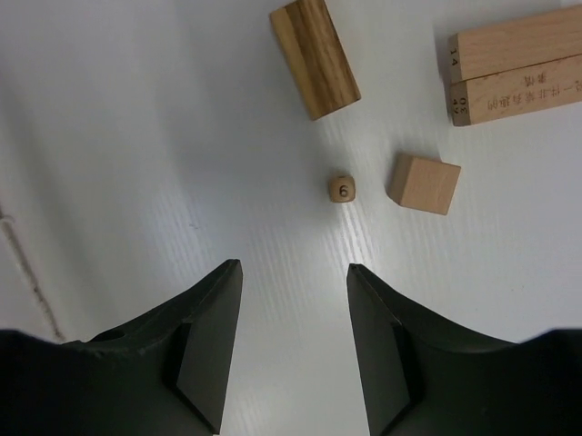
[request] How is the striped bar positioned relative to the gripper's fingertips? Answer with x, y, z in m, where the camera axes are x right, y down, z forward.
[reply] (0.011, -0.111, 0.041)
